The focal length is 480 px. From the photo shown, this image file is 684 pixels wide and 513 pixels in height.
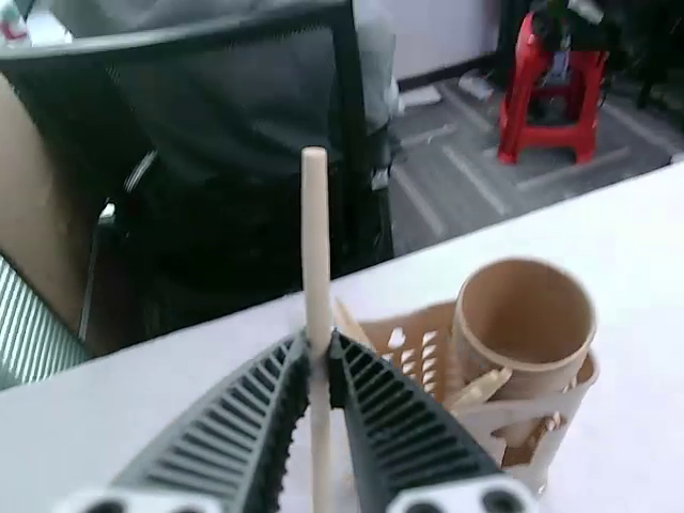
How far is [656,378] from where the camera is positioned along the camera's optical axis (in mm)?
409

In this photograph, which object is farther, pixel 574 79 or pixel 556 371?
pixel 574 79

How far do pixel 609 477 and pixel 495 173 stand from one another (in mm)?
1600

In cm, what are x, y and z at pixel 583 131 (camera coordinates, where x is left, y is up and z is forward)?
(-87.5, 44.9, 177.2)

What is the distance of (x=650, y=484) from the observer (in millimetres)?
356

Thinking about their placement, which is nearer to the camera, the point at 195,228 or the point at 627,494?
the point at 627,494

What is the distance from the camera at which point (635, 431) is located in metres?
0.39

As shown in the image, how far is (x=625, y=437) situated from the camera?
1.256 ft

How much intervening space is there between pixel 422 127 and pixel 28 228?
161.1cm

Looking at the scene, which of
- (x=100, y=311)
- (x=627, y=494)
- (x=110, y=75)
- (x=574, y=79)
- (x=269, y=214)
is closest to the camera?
(x=627, y=494)

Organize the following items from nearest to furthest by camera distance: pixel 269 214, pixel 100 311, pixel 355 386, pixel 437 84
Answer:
pixel 355 386, pixel 269 214, pixel 100 311, pixel 437 84

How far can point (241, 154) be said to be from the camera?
74.7 centimetres

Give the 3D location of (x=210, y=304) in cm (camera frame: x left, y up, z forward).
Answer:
(25.9, -9.6, 93.5)

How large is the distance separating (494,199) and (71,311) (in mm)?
1375

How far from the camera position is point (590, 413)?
0.40 m

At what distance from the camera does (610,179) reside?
174.1cm

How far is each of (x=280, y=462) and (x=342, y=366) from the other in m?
0.03

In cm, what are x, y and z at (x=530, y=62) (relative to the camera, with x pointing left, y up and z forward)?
(-62.3, 64.1, 161.6)

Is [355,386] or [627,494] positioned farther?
[627,494]

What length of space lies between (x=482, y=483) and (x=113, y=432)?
0.49 metres

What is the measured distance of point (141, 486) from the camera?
3.10 inches

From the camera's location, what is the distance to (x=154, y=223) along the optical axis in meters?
0.82

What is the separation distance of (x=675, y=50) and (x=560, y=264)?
198.6 cm
